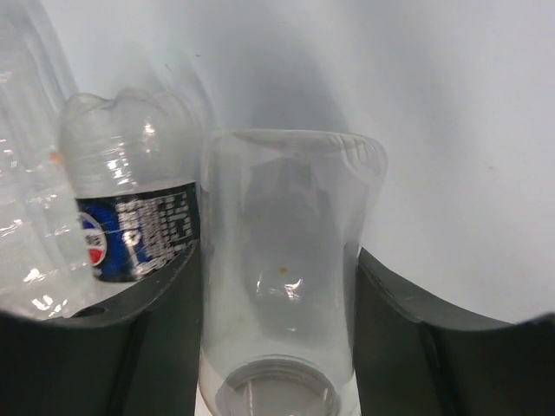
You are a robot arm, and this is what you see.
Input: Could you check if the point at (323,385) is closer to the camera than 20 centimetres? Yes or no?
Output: Yes
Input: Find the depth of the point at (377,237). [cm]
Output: Approximately 17.8 centimetres
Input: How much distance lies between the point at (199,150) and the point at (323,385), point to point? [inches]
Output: Approximately 4.9 inches
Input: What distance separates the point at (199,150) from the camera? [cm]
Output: Approximately 17.0 centimetres
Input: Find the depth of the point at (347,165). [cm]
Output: Approximately 16.3 centimetres
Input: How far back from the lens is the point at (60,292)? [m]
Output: Approximately 0.184 metres
